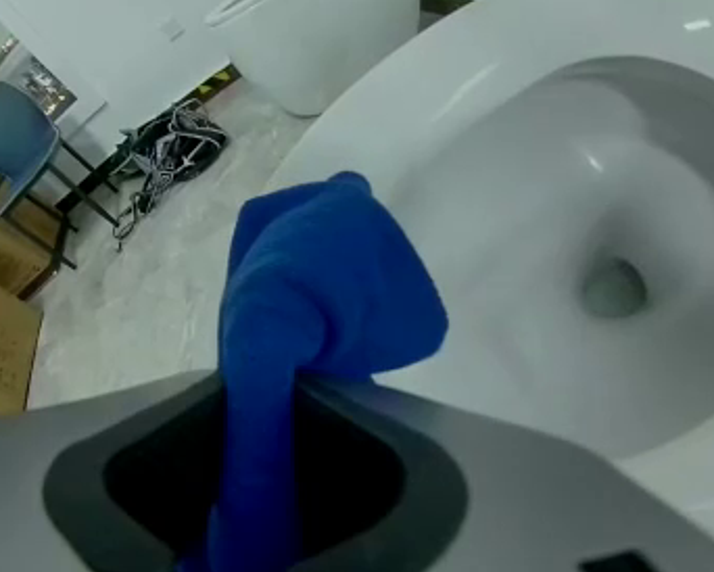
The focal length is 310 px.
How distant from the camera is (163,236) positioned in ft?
2.95

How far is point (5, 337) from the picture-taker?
760mm

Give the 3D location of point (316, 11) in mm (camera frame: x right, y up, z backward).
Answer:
(-57, 658, -590)

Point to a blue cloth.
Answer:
(322, 284)

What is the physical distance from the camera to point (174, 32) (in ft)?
3.23

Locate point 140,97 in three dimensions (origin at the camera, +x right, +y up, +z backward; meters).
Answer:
(-1.053, 0.940, -1.139)

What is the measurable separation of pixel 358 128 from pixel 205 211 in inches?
33.22

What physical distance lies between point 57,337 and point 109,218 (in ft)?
1.77

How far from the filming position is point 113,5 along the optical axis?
2.478 ft

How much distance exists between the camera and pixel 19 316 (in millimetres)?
859

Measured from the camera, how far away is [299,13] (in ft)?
1.90

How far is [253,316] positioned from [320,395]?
3.2cm

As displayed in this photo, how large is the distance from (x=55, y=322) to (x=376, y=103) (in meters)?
1.46

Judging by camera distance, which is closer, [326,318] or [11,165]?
[326,318]

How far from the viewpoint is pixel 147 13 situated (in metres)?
0.86

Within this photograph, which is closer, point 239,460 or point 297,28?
point 239,460

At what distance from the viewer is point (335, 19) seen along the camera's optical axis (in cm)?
62.7

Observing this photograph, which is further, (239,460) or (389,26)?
(389,26)
